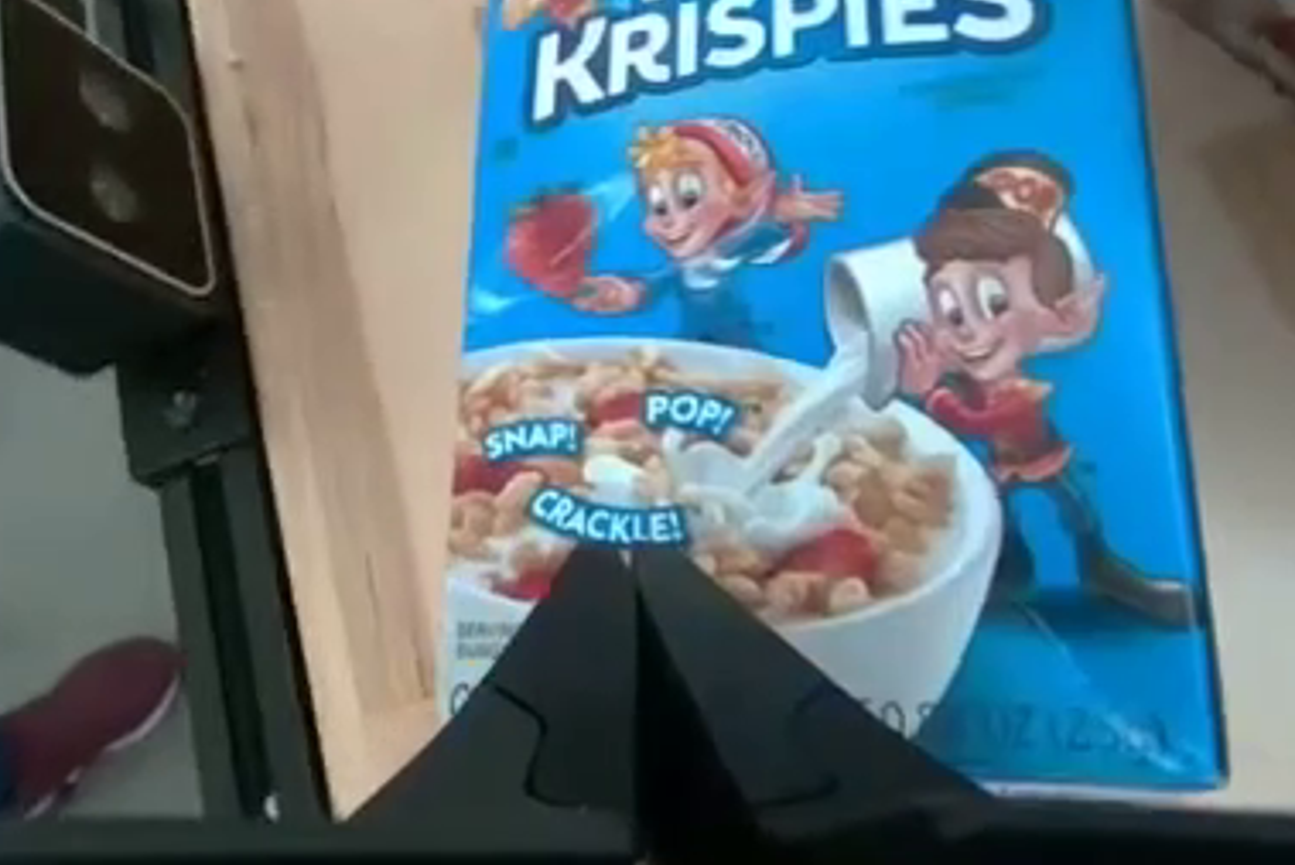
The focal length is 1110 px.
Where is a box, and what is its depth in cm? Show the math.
Location: (818, 370)
Edge pixels: (469, 287), (1163, 287)
Span in the image = 1163 - 469 = 694 px
True span ~ 6.7 cm
Distance from the camera = focal length * true span / span in the image = 1110 * 6.7 / 694 = 10.7 cm
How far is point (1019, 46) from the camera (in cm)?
10.9
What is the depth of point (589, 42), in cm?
12.8
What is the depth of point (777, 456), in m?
0.103
